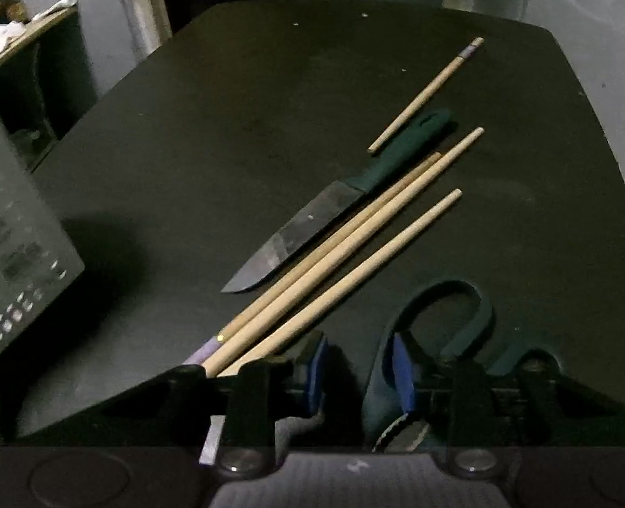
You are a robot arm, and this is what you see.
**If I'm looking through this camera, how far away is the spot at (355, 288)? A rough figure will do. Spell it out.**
twenty centimetres

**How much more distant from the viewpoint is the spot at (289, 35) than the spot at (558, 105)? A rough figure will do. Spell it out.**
eleven centimetres

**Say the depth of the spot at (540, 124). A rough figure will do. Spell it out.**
twenty-seven centimetres

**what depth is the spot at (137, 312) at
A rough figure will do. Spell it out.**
twenty centimetres

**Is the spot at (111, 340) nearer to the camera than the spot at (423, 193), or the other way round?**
the spot at (111, 340)

